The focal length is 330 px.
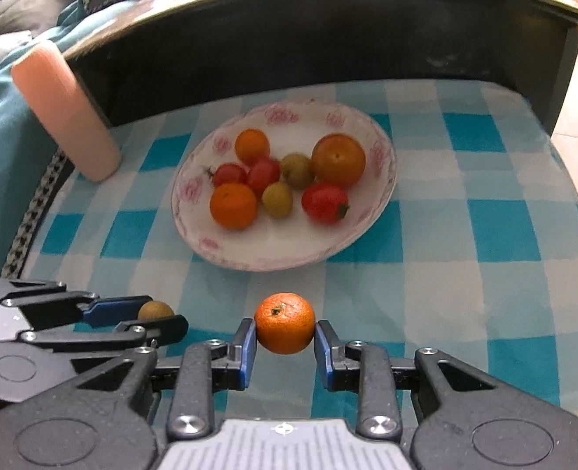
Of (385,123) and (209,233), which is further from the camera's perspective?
(385,123)

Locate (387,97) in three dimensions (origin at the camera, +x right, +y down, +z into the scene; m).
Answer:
(0.105, -0.149, 0.317)

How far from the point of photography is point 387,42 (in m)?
0.286

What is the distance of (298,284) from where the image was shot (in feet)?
0.755

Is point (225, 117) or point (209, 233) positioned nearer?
point (209, 233)

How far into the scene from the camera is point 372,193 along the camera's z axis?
233 mm

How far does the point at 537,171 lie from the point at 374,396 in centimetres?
28.2

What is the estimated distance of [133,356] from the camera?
0.269ft

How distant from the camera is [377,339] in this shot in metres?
0.196

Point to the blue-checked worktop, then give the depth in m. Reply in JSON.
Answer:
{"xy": [478, 263], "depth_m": 0.204}

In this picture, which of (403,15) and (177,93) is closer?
(403,15)

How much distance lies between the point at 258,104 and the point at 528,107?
1.038 ft

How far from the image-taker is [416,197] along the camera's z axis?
247mm

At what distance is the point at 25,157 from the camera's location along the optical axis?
0.971 ft

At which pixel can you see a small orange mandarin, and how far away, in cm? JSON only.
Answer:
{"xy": [284, 328], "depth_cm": 13.3}

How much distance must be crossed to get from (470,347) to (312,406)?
0.353 feet

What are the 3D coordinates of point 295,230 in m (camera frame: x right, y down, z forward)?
(0.005, -0.004, 0.247)

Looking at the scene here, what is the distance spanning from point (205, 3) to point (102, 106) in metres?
0.234

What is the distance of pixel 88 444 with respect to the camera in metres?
0.041
